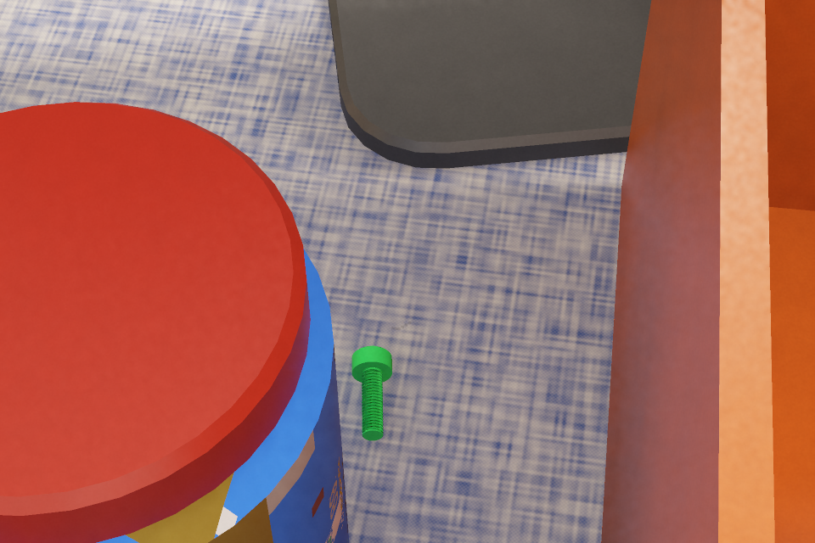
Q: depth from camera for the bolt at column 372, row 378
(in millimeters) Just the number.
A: 358
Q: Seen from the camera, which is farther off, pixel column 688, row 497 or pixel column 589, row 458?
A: pixel column 589, row 458
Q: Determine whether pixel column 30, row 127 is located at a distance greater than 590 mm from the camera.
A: nope
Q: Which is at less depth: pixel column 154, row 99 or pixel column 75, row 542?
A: pixel column 75, row 542
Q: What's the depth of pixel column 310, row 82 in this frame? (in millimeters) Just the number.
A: 426
